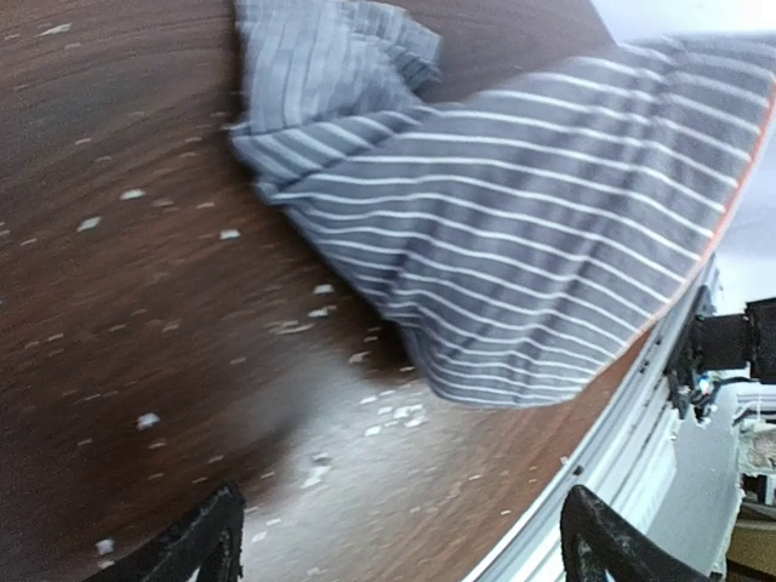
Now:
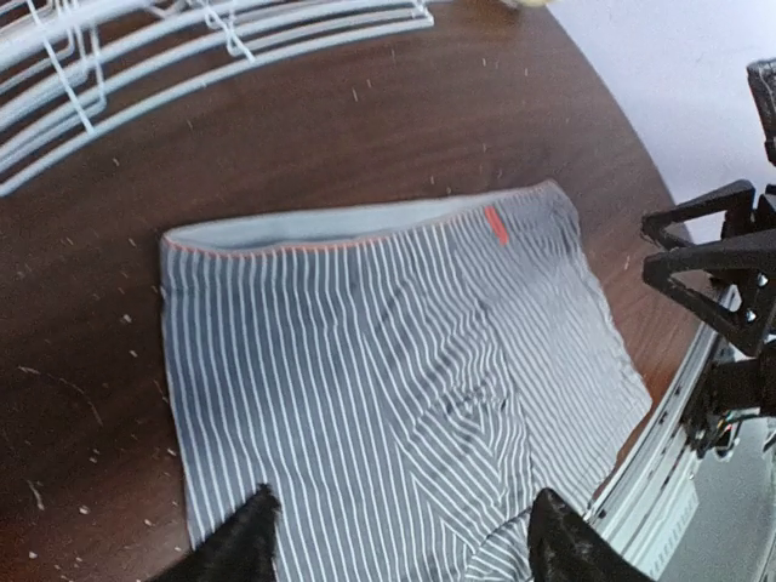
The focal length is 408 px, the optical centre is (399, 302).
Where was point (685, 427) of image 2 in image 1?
[668, 380]
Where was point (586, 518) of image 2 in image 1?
[563, 472]
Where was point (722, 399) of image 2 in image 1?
[706, 355]
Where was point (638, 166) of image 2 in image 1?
hidden
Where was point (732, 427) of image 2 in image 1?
[710, 391]
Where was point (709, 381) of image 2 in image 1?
[694, 333]
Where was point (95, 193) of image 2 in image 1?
out of view
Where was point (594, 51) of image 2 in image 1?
out of view
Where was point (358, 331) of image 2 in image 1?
hidden
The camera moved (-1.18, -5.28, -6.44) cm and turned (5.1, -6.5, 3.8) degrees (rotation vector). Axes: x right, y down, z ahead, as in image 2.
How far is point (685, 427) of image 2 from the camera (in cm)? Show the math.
Match in image 1: (668, 380)
Lens distortion: too large to triangulate
Depth ≈ 36.3 cm
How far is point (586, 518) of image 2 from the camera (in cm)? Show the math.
Match in image 1: (563, 472)
Lens distortion: too large to triangulate
Depth ≈ 27.8 cm
